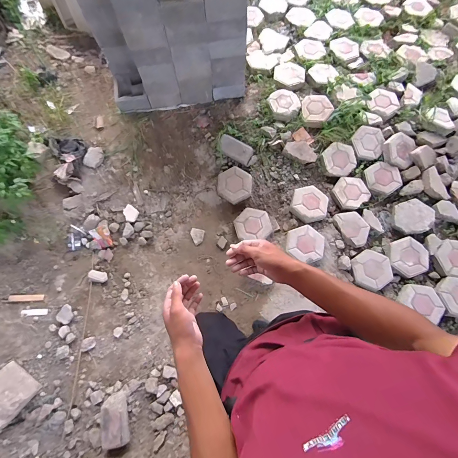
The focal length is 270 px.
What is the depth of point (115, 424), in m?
1.179
